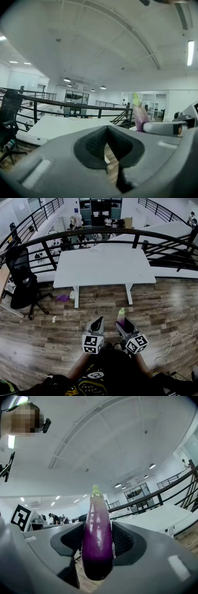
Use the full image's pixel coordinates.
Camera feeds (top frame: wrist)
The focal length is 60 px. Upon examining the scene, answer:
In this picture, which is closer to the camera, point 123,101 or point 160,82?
point 160,82

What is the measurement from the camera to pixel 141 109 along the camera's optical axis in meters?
0.12

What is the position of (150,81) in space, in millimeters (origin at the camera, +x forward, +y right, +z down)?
(3051, 3563, -1217)

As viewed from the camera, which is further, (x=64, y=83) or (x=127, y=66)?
(x=64, y=83)

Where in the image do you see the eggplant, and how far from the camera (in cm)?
(140, 114), 12.1 cm

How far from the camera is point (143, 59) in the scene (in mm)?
2185

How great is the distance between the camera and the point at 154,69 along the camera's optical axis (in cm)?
258.7

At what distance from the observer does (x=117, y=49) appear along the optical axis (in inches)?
87.40

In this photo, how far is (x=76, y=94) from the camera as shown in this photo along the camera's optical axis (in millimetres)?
7226

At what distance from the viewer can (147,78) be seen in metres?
3.15

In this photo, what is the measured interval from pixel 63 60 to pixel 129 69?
15.791 feet

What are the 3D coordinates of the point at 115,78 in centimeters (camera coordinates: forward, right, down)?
(542.4, 159.5, -206.5)

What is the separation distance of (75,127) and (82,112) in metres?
8.87

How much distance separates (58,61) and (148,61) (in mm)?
6047

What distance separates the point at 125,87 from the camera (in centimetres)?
471.6

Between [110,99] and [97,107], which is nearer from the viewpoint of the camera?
[97,107]

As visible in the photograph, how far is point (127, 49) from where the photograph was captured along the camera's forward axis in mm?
2047

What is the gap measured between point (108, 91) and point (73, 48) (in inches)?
195.70
